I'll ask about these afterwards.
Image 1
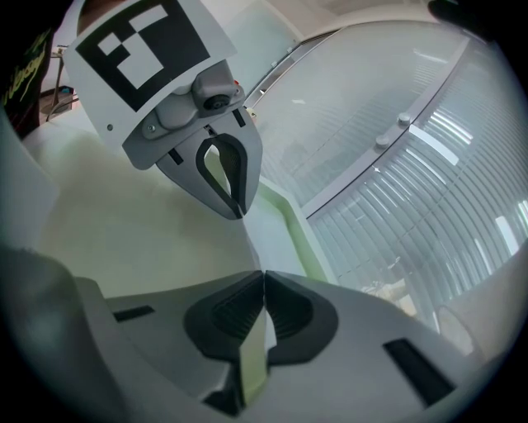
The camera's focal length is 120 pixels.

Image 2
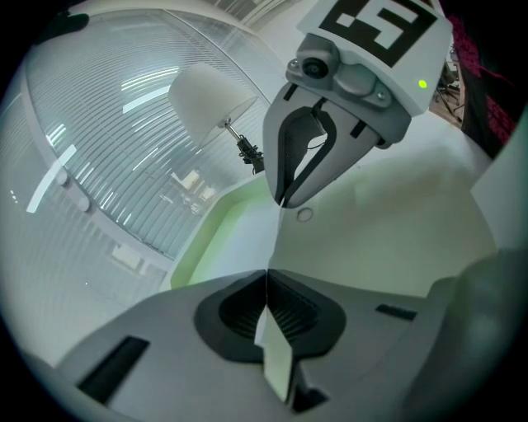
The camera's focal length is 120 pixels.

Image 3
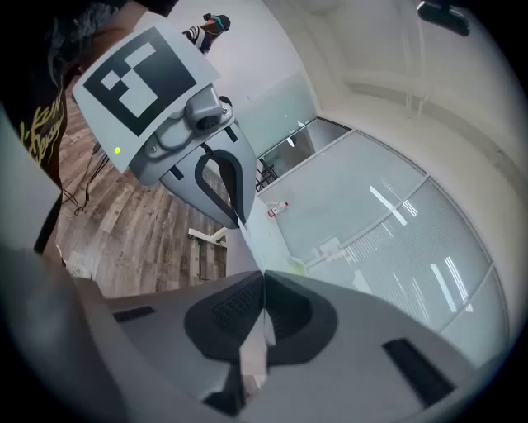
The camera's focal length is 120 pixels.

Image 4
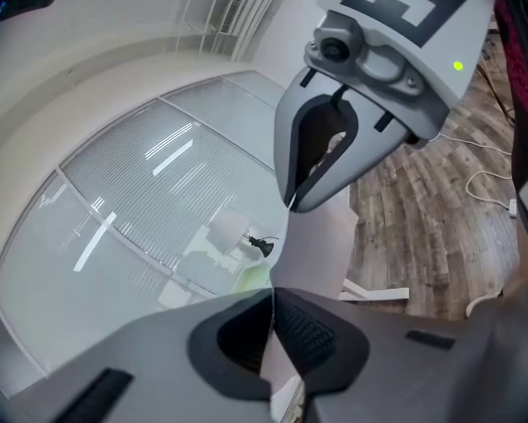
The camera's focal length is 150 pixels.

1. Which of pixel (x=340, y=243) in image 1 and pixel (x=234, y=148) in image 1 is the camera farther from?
pixel (x=340, y=243) in image 1
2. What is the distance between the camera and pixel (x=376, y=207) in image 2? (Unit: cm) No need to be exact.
11
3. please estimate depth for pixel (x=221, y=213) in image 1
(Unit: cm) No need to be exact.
12
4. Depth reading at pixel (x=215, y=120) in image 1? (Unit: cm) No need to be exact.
8
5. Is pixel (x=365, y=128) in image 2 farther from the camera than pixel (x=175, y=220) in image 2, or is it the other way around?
pixel (x=175, y=220) in image 2
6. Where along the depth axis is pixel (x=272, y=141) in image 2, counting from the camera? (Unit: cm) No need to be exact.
10
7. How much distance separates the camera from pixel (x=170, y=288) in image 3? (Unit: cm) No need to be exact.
65
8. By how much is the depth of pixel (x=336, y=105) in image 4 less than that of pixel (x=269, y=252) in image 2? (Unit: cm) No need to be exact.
8
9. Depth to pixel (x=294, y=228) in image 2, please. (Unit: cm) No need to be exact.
17
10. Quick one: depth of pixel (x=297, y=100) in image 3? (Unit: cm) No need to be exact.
152
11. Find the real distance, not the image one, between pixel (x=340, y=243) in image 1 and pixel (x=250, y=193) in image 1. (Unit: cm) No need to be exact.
22
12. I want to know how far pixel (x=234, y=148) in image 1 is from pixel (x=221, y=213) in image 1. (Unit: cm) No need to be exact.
6
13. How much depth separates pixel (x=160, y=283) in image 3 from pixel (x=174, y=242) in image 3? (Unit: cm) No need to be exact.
28
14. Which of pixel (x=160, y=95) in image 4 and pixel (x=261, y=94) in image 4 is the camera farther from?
pixel (x=261, y=94) in image 4
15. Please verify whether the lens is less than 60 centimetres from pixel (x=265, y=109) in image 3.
No.
